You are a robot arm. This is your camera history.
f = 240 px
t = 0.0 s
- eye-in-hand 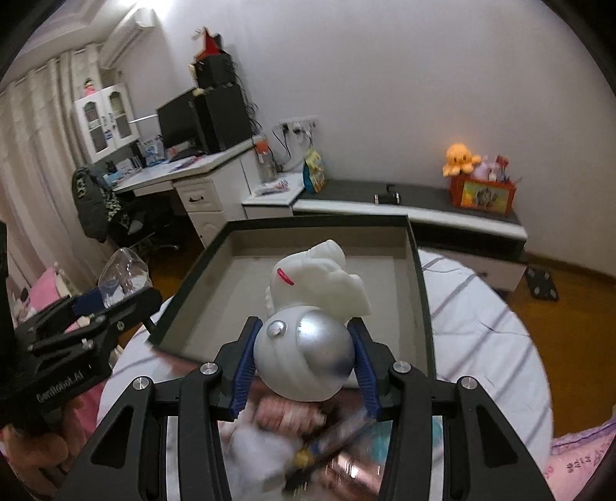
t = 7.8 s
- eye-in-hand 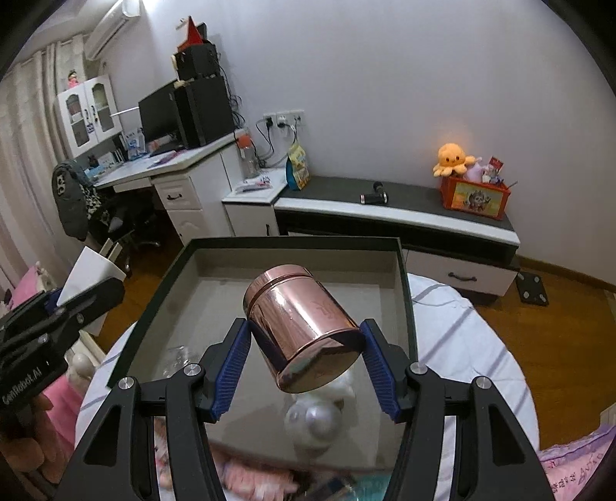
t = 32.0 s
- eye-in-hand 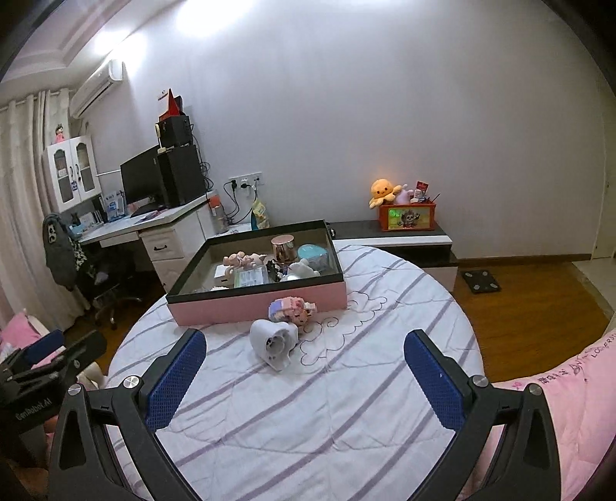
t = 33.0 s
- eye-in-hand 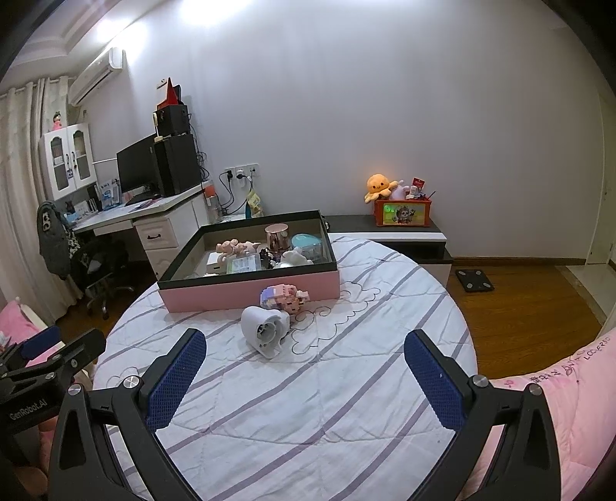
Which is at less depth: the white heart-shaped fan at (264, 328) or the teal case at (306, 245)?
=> The white heart-shaped fan is in front.
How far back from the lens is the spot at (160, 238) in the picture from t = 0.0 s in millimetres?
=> 1780 millimeters.
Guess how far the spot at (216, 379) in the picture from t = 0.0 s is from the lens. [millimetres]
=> 71 millimeters from the camera.
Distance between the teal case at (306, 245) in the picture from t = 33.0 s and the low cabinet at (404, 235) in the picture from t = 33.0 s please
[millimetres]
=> Approximately 940 millimeters.
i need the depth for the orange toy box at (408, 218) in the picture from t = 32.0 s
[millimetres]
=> I'd say 1230 millimeters.
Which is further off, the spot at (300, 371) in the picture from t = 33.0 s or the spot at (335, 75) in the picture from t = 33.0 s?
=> The spot at (335, 75) in the picture from t = 33.0 s, by depth.
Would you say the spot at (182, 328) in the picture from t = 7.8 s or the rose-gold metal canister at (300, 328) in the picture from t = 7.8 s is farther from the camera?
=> The spot at (182, 328) in the picture from t = 7.8 s is further away.
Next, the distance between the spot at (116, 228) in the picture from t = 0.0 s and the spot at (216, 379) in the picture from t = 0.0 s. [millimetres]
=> Close to 1904 millimeters.
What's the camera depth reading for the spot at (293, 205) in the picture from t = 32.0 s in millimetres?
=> Looks like 1534 millimeters.
